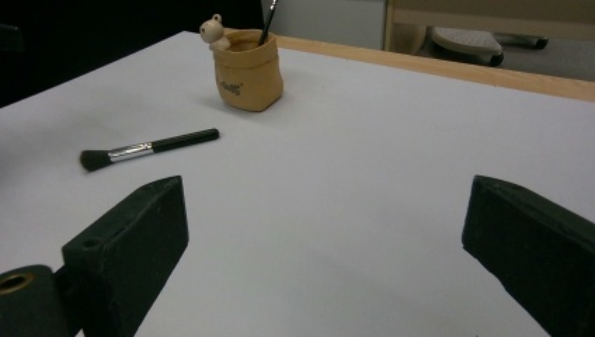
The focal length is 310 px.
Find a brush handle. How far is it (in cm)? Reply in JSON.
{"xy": [192, 138], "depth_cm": 33.8}
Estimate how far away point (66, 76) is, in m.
0.970
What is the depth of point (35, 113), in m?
0.444
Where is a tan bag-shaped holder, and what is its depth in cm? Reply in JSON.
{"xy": [249, 79], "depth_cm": 34.9}
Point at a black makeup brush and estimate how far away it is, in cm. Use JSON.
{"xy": [96, 157], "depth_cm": 32.2}
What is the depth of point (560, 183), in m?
0.246
